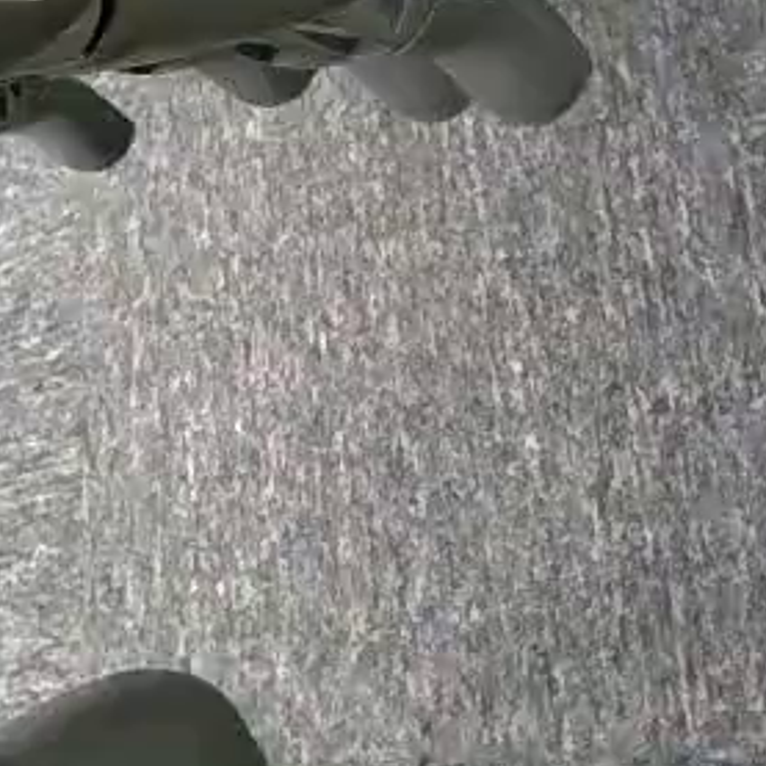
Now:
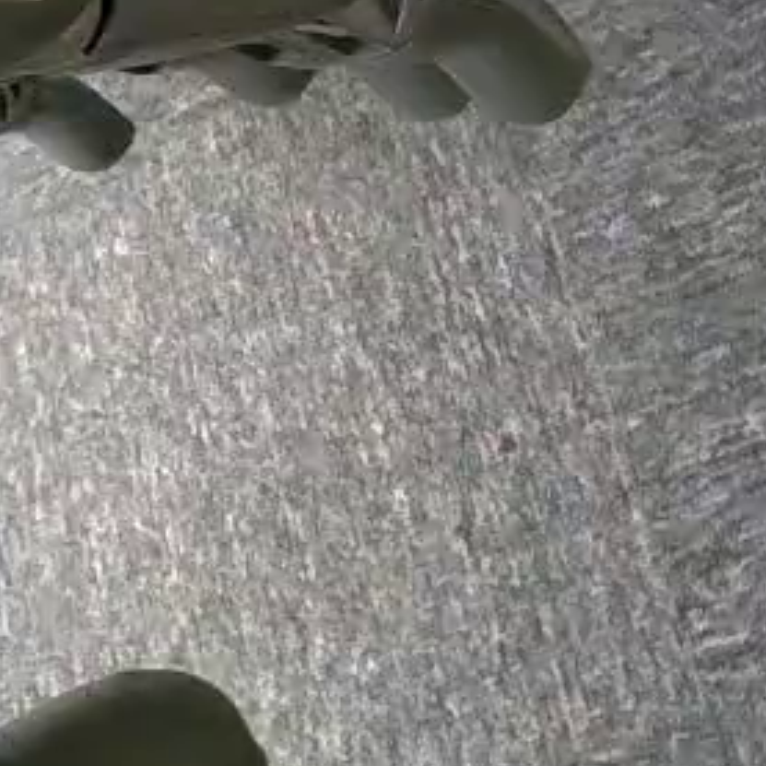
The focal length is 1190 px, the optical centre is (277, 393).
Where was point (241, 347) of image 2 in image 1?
[375, 256]
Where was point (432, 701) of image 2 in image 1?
[538, 664]
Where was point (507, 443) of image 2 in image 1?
[660, 405]
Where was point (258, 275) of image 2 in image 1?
[403, 181]
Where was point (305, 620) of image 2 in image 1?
[408, 557]
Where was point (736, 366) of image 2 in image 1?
out of view
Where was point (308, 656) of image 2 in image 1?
[406, 595]
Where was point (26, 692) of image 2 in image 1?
[99, 582]
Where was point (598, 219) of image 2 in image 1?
out of view
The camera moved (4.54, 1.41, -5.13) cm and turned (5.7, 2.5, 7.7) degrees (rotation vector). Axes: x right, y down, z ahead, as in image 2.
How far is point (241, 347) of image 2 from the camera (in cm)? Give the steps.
Same point in image 1: (375, 256)
Lens distortion: small
Corrected for the turn = (375, 256) rotated by (-5.7, -2.5, -7.7) degrees = (311, 367)
Disparity in x = 311 - 241 = 70 px
Pixels from centre = 311 - 277 = 34 px
Depth = (focal length * move right - pixels from centre * move ahead) / disparity = (1190 * 4.54 - 34 * (-5.13)) / 70 = (5402.6 - (-174.42)) / 70 = 5577.02 / 70 = 79.7 cm
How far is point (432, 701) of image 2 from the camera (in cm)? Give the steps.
Same point in image 1: (538, 664)
Lens distortion: small
Corrected for the turn = (538, 664) rotated by (-5.7, -2.5, -7.7) degrees = (533, 753)
Disparity in x = 533 - 432 = 101 px
Pixels from centre = 533 - 277 = 256 px
Depth = (focal length * move right - pixels from centre * move ahead) / disparity = (1190 * 4.54 - 256 * (-5.13)) / 101 = (5402.6 - (-1313.28)) / 101 = 6715.88 / 101 = 66.5 cm
